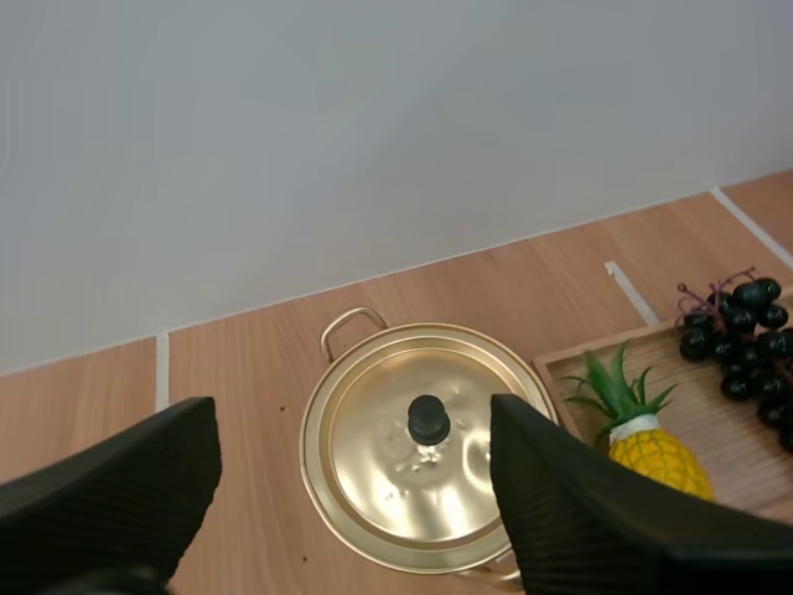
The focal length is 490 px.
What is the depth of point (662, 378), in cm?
39.6
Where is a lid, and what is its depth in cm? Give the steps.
Pixel: (394, 436)
Opposite edges: (396, 567), (451, 325)
Size in pixels = √((451 − 396)² + (567 − 325)²) = 248 px
Actual size ≈ 16.6 cm
Distance from the camera = focal length × actual size ÷ size in pixels = 490 × 16.6 ÷ 248 = 32.8 cm
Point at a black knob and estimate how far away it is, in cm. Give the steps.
Pixel: (428, 418)
Opposite edges: (408, 426), (446, 414)
Size in pixels = √((446 − 408)² + (426 − 414)²) = 40 px
Actual size ≈ 2.4 cm
Distance from the camera = focal length × actual size ÷ size in pixels = 490 × 2.4 ÷ 40 = 29.4 cm
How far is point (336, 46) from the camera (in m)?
0.312
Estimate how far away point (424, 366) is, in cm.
35.2
